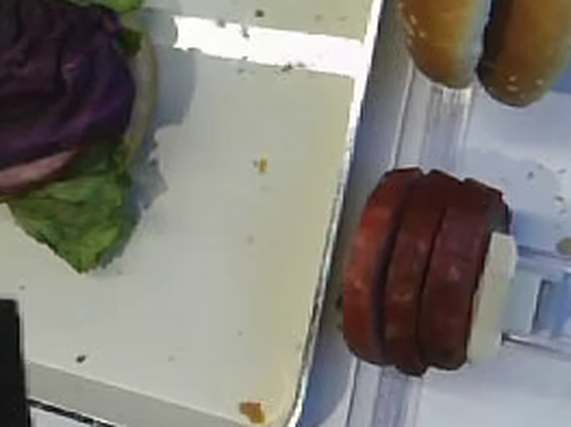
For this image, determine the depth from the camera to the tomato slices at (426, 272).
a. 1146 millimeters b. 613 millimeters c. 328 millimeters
c
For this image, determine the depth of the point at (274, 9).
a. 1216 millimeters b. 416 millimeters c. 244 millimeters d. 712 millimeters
b
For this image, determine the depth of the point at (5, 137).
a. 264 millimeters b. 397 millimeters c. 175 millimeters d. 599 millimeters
b
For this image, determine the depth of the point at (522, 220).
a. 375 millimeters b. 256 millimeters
a
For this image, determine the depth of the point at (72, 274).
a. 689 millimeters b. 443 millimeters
b
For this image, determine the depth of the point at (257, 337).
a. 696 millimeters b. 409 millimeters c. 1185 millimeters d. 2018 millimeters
b
